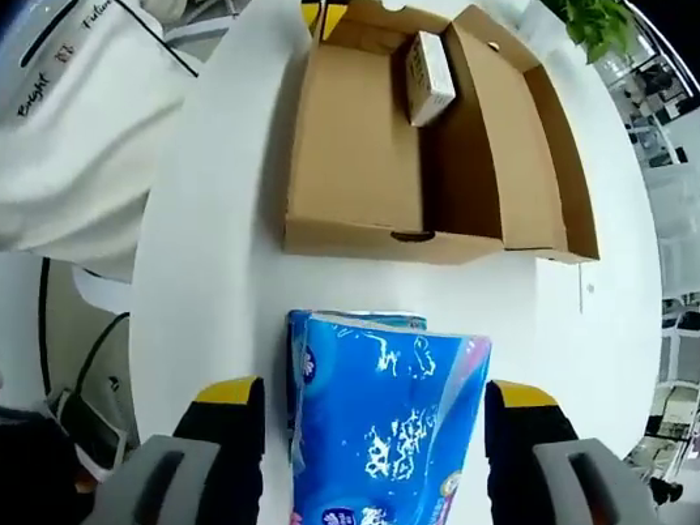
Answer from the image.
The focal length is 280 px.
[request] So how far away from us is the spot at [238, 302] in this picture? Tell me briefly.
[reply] 22.1 centimeters from the camera.
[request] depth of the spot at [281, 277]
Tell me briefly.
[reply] About 23.3 centimeters from the camera.
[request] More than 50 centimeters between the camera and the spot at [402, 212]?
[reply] nope
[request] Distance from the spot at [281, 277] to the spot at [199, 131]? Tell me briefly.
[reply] Roughly 18.1 centimeters in a straight line.
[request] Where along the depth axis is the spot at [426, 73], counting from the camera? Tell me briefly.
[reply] Approximately 23.0 centimeters.
